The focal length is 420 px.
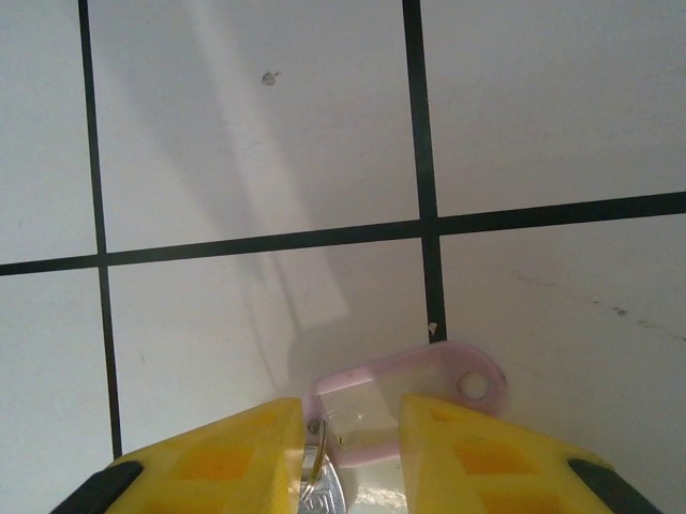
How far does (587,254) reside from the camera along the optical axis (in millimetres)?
82

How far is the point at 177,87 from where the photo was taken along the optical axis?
0.117 m

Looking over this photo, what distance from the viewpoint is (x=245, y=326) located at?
0.364ft

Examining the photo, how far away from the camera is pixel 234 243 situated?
11.2 centimetres

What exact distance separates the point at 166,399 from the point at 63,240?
0.062m

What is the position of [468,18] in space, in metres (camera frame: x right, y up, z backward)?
(0.027, 0.051, -0.089)

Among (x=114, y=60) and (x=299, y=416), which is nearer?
(x=299, y=416)

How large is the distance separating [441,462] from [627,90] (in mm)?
75

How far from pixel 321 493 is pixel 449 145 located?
8.7 cm

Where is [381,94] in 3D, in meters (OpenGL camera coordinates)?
(0.009, 0.038, -0.096)

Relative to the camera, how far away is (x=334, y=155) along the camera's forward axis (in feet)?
0.330

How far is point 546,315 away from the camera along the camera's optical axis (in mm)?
85

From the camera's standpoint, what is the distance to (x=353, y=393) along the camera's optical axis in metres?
0.100

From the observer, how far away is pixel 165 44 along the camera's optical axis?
0.118 m

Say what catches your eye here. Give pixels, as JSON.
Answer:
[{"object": "keys", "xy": [413, 391]}]

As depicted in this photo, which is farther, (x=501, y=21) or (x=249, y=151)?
(x=249, y=151)

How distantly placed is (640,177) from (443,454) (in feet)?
0.204
